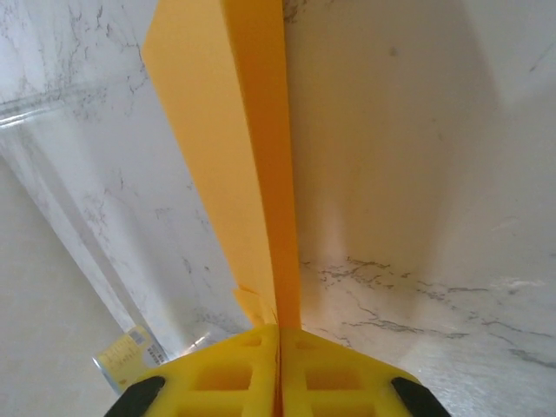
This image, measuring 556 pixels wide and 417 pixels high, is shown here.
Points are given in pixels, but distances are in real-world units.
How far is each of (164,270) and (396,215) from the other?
20.7 centimetres

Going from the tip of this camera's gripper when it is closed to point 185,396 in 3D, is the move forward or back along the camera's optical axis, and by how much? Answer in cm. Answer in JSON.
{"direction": "back", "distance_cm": 3.5}

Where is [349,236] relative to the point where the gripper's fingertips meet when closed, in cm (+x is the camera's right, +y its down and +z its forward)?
(2.2, -2.8, 1.3)

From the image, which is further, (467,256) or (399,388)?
(467,256)

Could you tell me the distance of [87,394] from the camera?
1.944 ft

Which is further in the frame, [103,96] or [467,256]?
[103,96]

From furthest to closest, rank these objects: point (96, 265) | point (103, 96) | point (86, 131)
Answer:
point (96, 265) > point (86, 131) > point (103, 96)

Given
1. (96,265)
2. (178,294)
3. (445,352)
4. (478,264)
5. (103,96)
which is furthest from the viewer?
(96,265)

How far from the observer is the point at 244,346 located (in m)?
0.078

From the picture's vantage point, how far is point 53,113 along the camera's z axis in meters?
0.259

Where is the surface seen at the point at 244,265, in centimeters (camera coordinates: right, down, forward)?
(-1.4, 2.2, 14.2)

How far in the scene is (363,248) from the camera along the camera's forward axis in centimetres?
10.5

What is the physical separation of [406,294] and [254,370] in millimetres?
55

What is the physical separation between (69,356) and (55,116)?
0.510m

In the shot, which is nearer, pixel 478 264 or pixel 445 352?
pixel 478 264

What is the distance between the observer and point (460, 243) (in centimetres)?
8.2

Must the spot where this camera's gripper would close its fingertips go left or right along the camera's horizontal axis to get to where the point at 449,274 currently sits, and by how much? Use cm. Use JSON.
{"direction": "right", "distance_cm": 4.4}

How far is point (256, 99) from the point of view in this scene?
9.0 centimetres

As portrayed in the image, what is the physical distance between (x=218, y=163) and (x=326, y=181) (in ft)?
0.140

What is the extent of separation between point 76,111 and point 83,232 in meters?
0.226

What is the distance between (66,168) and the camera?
0.313 metres

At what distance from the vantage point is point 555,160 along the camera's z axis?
2.41 inches

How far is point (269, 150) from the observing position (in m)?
0.095

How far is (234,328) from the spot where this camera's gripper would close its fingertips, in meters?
0.129

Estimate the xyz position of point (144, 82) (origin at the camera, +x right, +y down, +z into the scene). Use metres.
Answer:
(-0.057, -0.055, 0.146)

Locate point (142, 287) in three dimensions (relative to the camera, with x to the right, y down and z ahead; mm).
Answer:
(-132, 75, 333)

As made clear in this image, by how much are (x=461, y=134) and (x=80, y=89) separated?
0.207 meters
